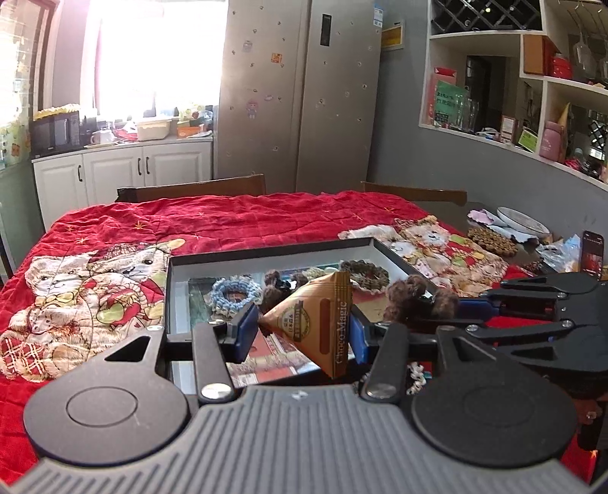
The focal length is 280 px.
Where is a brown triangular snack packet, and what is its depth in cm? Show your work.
Position in the image: (311, 318)
Edge pixels: (299, 349), (349, 278)
Apparent size = √((349 − 299)² + (349 − 278)²) = 87 px
Actual size ≈ 4.5 cm
Distance from the camera = focal length × actual size ÷ apparent size = 280 × 4.5 ÷ 87 = 14.5 cm
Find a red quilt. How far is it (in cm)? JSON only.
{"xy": [87, 287], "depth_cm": 31.7}
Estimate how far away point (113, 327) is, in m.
0.268
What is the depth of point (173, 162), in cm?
162.6
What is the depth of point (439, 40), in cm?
106.5
